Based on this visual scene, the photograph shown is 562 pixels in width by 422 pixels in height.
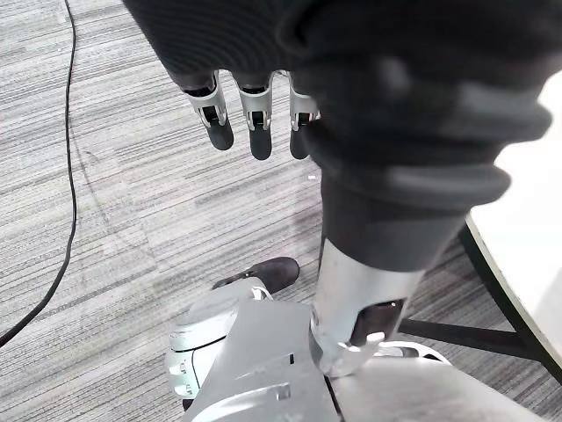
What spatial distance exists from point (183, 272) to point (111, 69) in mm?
530

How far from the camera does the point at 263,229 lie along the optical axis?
0.580 m

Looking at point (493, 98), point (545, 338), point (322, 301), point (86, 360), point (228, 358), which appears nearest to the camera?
point (493, 98)

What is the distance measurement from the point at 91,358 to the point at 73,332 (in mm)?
59

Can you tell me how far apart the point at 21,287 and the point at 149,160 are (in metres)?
0.342

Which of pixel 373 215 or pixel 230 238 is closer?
pixel 373 215

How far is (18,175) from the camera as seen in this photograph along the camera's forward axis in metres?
0.552

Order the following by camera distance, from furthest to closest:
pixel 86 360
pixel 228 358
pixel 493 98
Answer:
1. pixel 86 360
2. pixel 228 358
3. pixel 493 98

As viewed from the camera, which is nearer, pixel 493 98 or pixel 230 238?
pixel 493 98

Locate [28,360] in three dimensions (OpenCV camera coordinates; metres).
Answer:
(-0.473, 0.256, 0.472)

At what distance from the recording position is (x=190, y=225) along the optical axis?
0.563 meters

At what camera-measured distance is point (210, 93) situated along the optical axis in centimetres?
13.5

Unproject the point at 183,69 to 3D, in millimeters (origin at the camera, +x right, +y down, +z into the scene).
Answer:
(-34, -47, 84)

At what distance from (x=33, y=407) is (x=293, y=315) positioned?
596 mm

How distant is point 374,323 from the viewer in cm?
8.0

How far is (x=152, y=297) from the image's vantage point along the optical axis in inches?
20.39

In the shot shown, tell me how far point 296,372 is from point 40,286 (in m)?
0.617

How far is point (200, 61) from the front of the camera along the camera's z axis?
7.7cm

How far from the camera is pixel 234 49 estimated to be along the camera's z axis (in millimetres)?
70

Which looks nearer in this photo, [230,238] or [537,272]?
[537,272]

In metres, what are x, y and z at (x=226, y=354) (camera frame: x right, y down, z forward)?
(-0.038, 0.082, 0.161)

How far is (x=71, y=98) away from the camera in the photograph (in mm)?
612

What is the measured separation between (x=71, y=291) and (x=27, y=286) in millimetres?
84
